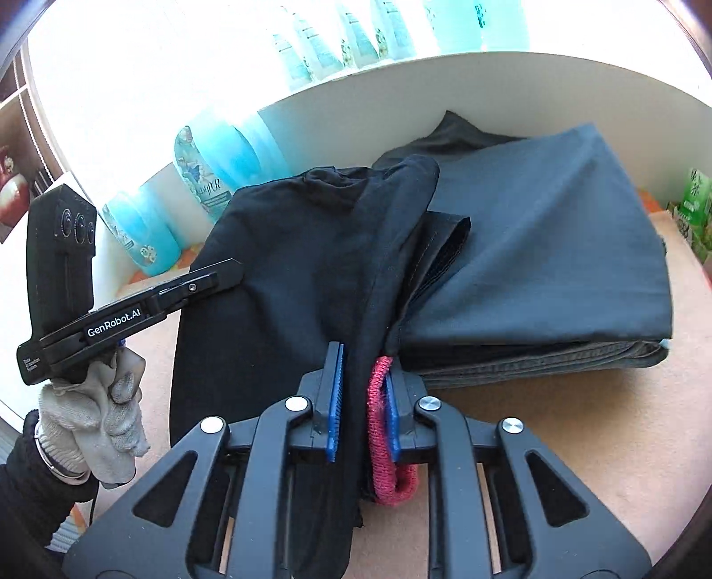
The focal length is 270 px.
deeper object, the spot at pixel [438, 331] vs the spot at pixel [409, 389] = spot at pixel [438, 331]
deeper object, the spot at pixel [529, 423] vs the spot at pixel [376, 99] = spot at pixel [376, 99]
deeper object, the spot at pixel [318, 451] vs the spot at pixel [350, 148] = spot at pixel [350, 148]
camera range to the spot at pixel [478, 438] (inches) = 2.4
